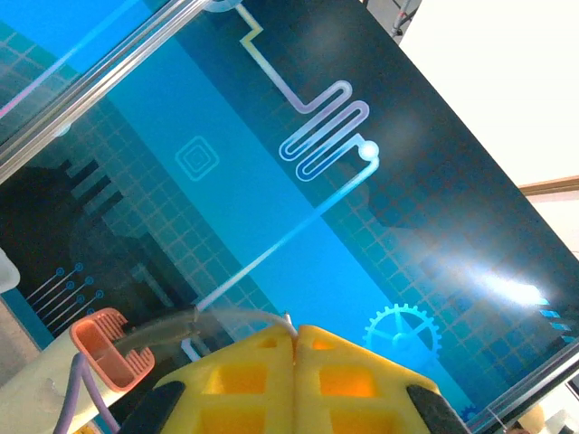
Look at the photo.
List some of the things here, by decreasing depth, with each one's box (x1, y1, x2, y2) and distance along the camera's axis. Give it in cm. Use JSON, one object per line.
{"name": "white plastic object", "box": [0, 249, 20, 294], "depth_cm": 60.9}
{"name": "orange plastic part", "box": [70, 308, 155, 392], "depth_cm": 54.5}
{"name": "white plastic object", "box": [0, 331, 125, 434], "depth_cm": 50.4}

